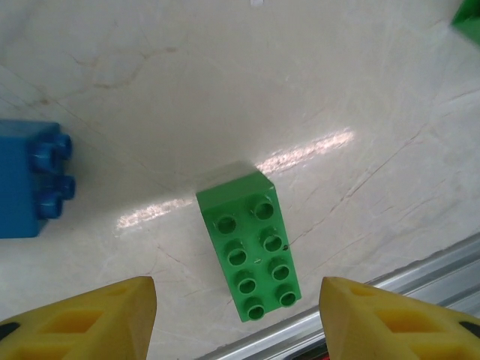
1. Which direction, as seen by the camera, would carry the metal rail at (420, 281) away from the blue brick at (30, 180) rather than toward it: left or right? Format: JSON
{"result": "right"}
2. If a laser pointer held at the metal rail at (420, 281) put its dot on the blue brick at (30, 180), in which direction across the image was it shining, left or right? Format: JSON
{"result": "left"}
3. If an editor dragged the two together until they overlapped, respecting occlusion by depth, which of the blue brick at (30, 180) or the metal rail at (420, 281) would get covered? Format: JSON
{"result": "the metal rail"}
4. Would it be incorrect to say the green eight-stud brick at (250, 251) sits farther from the lens than the metal rail at (420, 281)? Format: JSON
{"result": "yes"}
